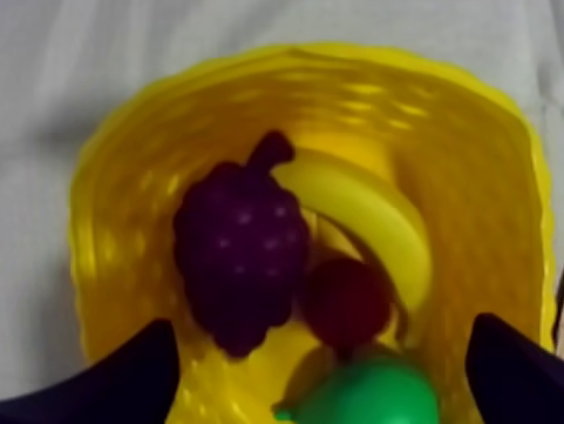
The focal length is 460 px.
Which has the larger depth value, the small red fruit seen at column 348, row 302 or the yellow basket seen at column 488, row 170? I'd go with the small red fruit.
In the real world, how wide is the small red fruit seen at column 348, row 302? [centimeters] My estimate is 5.0 centimeters.
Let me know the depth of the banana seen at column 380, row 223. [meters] Looks like 0.243 meters.
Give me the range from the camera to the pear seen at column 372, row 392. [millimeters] I'd estimate 220 millimeters.
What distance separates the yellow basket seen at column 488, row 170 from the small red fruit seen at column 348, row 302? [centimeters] The distance is about 9.9 centimeters.
